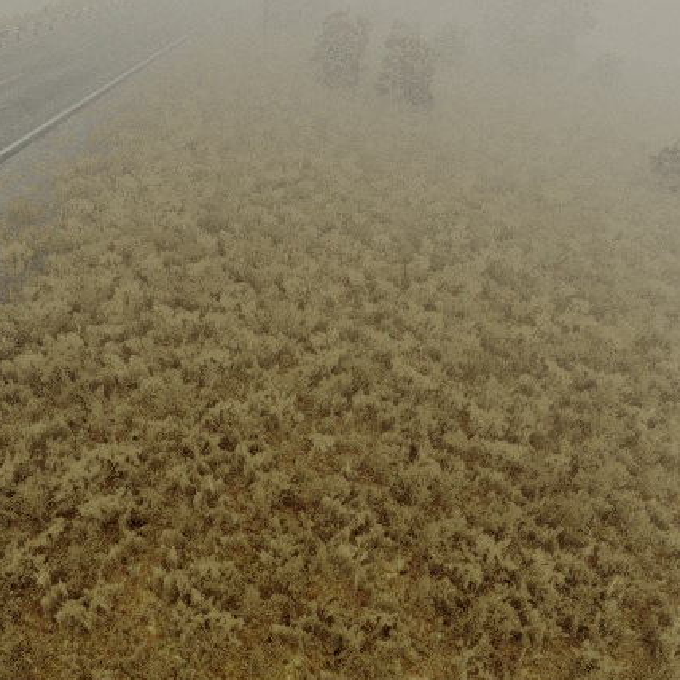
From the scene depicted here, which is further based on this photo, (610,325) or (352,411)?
(610,325)

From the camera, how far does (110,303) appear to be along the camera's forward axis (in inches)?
383

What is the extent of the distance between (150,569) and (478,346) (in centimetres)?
707

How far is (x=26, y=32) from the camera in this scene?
2865cm

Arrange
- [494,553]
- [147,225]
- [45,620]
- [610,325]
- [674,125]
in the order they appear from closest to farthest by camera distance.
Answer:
1. [45,620]
2. [494,553]
3. [610,325]
4. [147,225]
5. [674,125]

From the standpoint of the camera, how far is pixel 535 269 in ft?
43.6

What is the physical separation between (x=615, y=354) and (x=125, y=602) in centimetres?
992

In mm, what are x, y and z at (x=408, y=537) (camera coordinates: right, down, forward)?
(887, 2615, 7144)

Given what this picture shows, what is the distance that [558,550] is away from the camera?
24.2 ft

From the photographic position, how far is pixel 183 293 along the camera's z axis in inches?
406

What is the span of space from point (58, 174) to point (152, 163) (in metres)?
3.00

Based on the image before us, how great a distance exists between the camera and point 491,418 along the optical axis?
351 inches

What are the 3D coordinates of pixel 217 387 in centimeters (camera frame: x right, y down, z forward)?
(-218, 82, 889)

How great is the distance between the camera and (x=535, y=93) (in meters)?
31.1

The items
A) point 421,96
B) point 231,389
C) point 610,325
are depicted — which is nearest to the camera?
point 231,389

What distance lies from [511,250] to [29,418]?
11865 millimetres

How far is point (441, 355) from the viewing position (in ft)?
34.0

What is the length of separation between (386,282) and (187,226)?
5.21 meters

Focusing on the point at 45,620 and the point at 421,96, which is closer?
the point at 45,620

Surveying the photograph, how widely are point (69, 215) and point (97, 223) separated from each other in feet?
2.31
